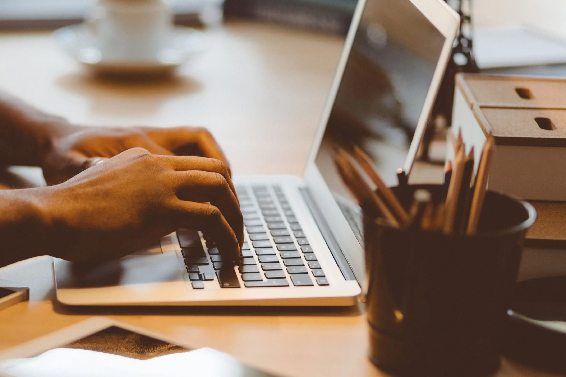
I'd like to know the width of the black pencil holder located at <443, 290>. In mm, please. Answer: Approximately 91 millimetres.
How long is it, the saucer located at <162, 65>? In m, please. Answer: Approximately 0.163 metres.
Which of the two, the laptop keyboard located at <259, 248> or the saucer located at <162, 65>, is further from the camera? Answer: The saucer.
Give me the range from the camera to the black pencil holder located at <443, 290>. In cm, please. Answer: Approximately 72.8 centimetres.
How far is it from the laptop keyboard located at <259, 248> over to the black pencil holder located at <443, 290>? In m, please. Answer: Approximately 0.201 metres.
